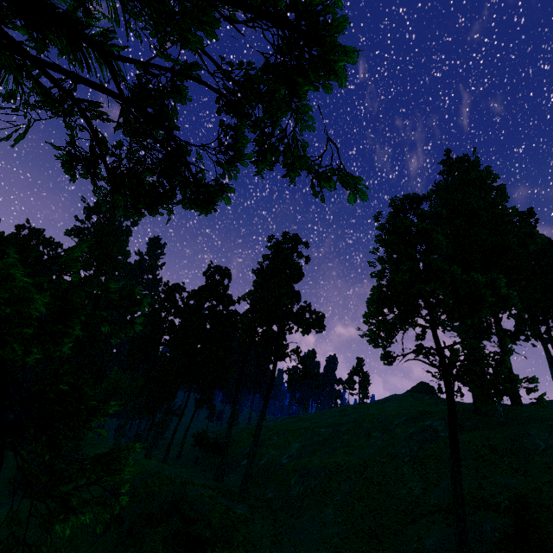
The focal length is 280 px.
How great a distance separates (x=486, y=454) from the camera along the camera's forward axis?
26828 mm

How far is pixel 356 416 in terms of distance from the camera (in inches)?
1895

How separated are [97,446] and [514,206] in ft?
265

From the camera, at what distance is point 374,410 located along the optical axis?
171 feet

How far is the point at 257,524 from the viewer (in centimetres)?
2481

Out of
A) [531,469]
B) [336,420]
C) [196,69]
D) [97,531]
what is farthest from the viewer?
[336,420]

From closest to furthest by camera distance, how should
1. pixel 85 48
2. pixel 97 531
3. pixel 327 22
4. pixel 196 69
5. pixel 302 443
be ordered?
pixel 327 22
pixel 97 531
pixel 196 69
pixel 85 48
pixel 302 443

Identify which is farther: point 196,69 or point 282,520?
point 282,520

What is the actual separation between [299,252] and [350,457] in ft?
95.2

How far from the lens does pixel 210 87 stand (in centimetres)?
526

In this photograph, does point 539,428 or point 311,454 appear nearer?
point 539,428

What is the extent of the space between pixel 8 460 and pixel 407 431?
245 ft

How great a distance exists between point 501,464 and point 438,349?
1830 cm

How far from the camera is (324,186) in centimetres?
381

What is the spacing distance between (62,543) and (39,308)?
36041 millimetres

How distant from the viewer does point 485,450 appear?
2758 cm

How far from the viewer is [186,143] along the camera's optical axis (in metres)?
5.40

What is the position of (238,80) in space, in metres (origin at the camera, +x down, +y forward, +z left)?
(-3.28, 4.64, 0.64)

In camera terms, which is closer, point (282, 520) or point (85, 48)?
point (85, 48)

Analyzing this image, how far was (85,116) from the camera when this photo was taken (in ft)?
16.8

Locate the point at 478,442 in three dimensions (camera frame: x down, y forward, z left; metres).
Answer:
(17.53, 29.14, -21.26)

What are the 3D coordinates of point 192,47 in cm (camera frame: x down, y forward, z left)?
(-303, 365, 111)

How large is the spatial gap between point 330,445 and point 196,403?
21997 millimetres
